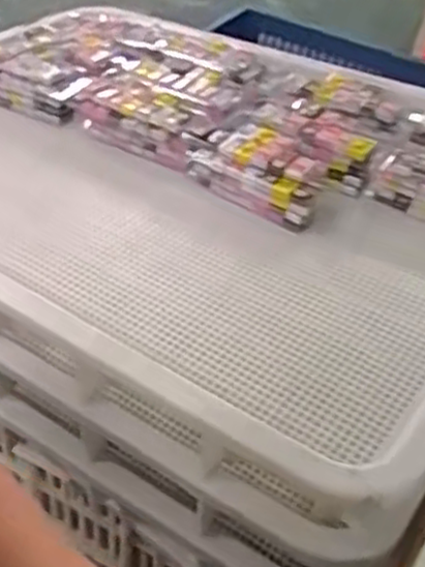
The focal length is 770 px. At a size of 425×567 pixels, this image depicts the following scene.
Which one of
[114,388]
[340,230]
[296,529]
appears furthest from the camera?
[340,230]

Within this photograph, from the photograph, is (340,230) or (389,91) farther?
(389,91)

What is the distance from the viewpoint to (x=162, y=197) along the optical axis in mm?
701

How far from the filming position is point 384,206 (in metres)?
0.679

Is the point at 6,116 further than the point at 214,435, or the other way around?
the point at 6,116

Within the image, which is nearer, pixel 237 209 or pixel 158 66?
pixel 237 209

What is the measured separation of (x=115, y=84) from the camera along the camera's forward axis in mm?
777

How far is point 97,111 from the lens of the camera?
0.737 m

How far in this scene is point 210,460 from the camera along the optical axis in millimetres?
491

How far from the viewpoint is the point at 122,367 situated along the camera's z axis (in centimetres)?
46.1

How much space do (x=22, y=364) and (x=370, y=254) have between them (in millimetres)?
285

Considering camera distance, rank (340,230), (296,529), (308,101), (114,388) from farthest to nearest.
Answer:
(308,101)
(340,230)
(114,388)
(296,529)

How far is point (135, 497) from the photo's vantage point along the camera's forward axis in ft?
1.780

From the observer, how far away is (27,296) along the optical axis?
500 millimetres

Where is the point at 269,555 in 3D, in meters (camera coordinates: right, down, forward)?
(0.037, 0.180, 0.504)

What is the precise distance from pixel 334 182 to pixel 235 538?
1.090 ft

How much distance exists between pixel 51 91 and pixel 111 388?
37.0 cm

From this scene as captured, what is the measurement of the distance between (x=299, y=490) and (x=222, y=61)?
496 mm

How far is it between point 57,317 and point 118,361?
0.056 m

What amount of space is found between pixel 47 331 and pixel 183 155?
29.2 cm

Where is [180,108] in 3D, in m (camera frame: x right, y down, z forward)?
(-0.032, -0.167, 0.741)

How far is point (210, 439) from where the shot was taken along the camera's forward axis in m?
0.493

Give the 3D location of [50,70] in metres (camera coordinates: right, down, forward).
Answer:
(-0.165, -0.214, 0.774)
